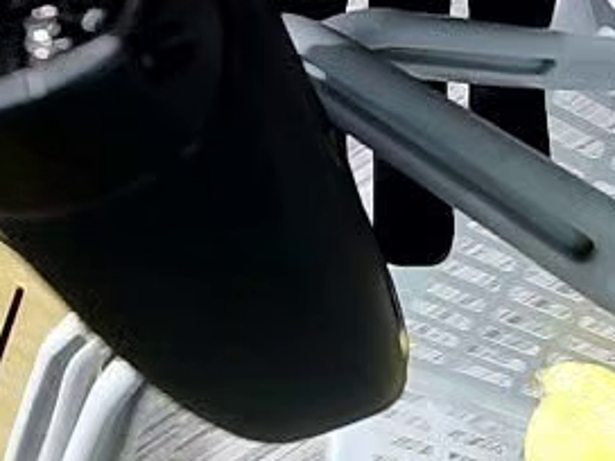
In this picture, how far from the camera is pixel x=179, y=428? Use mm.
roughly 1176 millimeters
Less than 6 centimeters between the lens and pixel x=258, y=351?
no
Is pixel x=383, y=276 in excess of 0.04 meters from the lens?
yes
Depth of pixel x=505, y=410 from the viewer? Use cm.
roughly 32.9 centimeters
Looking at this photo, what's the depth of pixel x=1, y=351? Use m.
roughly 1.125 meters
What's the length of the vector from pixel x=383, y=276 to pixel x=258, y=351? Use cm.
roughly 1.7 centimeters
